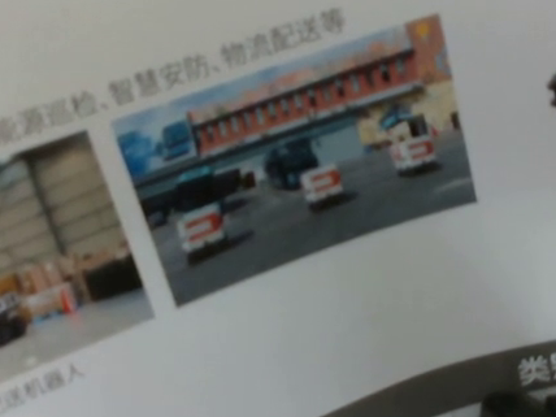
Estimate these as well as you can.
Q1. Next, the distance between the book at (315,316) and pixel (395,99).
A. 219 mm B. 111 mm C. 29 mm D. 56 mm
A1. C

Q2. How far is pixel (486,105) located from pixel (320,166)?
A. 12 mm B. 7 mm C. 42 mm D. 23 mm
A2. D

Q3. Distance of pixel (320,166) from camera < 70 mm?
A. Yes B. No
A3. B

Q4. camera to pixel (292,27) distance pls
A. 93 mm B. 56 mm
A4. A

